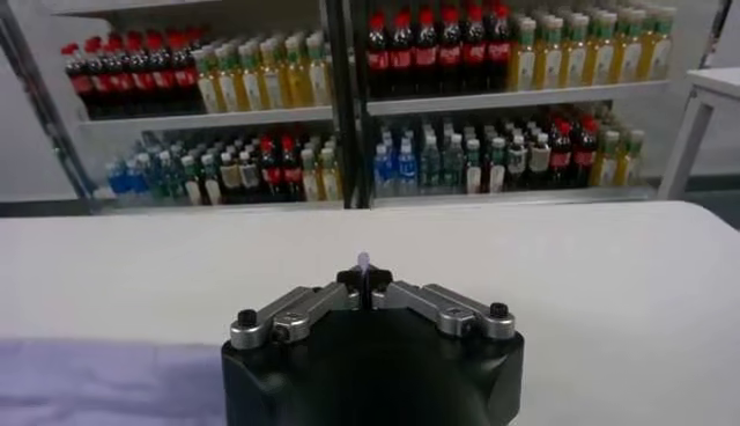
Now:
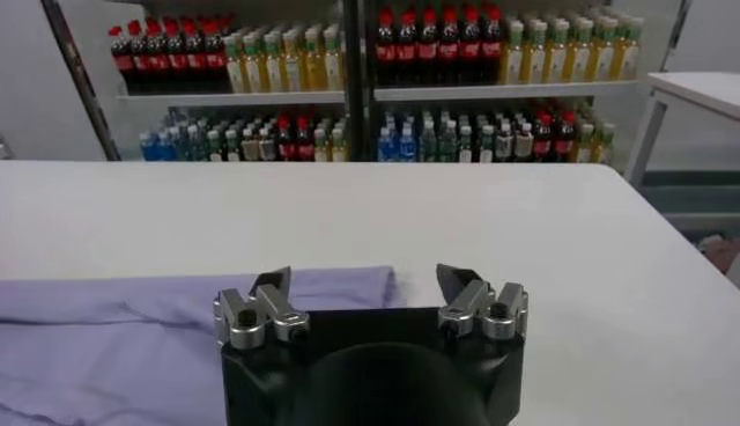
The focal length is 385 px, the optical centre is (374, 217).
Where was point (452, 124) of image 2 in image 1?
[457, 138]
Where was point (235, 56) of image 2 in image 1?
[207, 71]
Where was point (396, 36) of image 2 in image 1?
[388, 41]
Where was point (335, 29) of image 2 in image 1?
[320, 36]
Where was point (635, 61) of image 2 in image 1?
[666, 58]
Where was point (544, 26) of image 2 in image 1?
[559, 22]
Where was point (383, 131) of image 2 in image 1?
[379, 149]
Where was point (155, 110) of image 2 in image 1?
[121, 136]
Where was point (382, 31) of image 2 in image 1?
[373, 36]
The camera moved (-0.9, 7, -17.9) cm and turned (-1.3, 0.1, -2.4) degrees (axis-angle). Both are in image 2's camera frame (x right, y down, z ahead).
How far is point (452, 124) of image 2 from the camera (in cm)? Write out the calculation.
Match in image 1: (457, 138)
Lens distortion: small
Without the rotation = (457, 138) rotated by (1.3, -0.1, 2.4) degrees = (460, 132)
Parallax in x = 460 - 452 = 8 px, too small to triangulate
Depth by eye ~ 141.4 cm
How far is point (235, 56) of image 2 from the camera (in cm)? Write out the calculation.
Match in image 1: (207, 71)
Lens distortion: small
Without the rotation = (207, 71) rotated by (1.3, -0.1, 2.4) degrees = (211, 54)
Parallax in x = 211 - 235 = -24 px
Pixels from centre = 211 - 374 = -163 px
Depth = (focal length * move right - pixels from centre * move ahead) / parallax = (385 * (-0.9) - (-163) * (-17.9)) / (-24) = (-346.5 - 2917.7) / (-24) = -3264.2 / (-24) = 136.0 cm
